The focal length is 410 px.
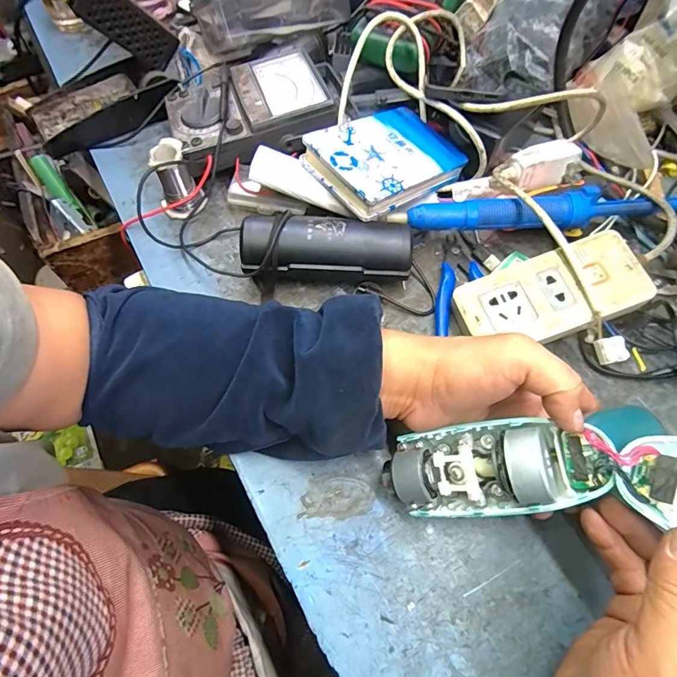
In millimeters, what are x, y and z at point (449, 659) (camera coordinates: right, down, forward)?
(73, 211, 273)

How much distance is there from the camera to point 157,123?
47.8cm

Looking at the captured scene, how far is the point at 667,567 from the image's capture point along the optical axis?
0.668ft

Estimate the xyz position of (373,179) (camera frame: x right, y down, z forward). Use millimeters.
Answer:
(30, -140, 365)

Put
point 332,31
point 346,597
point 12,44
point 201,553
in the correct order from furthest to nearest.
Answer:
point 12,44
point 332,31
point 201,553
point 346,597

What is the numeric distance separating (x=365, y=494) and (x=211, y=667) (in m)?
0.194

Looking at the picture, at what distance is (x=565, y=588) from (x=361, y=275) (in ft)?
0.928

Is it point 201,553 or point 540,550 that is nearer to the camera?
point 540,550

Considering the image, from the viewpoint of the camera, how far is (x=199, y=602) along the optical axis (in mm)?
357

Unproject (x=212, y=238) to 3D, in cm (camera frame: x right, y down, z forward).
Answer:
(-12.7, -10.0, 41.8)

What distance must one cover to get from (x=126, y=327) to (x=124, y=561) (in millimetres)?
157

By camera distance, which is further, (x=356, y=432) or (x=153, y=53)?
(x=153, y=53)

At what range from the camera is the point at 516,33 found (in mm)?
471

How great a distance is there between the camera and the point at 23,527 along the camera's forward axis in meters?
0.218

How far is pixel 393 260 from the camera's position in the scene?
1.191 feet

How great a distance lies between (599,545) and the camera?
25.6 centimetres

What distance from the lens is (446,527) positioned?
0.308m

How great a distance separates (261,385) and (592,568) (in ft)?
0.888

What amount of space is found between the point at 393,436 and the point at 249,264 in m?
0.191

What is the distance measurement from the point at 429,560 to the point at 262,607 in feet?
0.876

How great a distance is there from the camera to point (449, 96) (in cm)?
39.3

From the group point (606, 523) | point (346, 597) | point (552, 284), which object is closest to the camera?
point (606, 523)

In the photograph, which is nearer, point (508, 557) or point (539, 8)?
point (508, 557)
